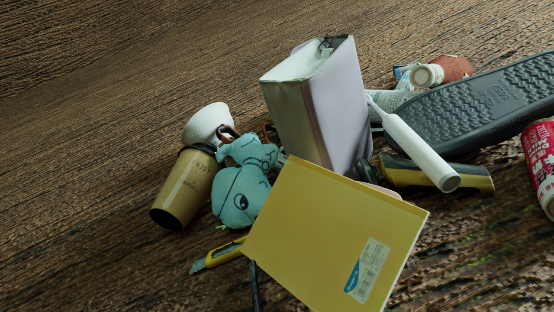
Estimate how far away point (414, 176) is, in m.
0.478
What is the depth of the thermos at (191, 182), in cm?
64.9
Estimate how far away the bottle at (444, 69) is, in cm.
62.9
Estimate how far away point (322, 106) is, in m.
0.513
